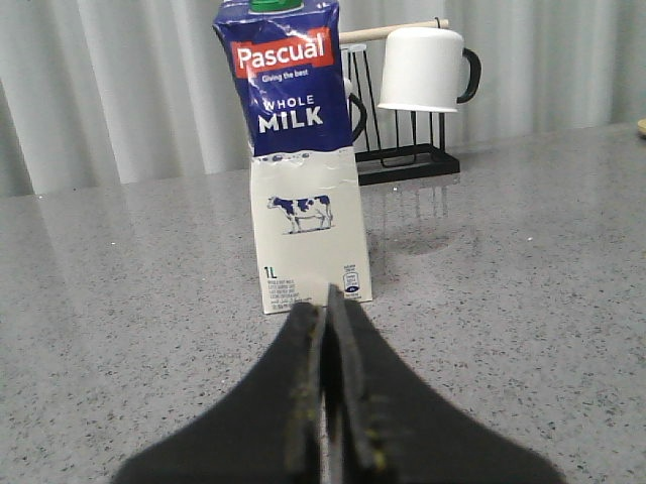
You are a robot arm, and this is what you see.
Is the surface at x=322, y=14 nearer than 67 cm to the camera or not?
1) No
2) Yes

2

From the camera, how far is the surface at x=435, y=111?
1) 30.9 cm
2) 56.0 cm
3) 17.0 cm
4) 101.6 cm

2

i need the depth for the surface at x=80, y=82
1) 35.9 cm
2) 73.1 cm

2

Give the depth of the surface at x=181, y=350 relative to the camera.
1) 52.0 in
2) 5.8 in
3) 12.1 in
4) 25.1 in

3

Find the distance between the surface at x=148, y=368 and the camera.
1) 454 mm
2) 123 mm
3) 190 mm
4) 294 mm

4

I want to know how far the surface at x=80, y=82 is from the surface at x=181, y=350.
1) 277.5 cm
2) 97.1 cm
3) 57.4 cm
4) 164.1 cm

3

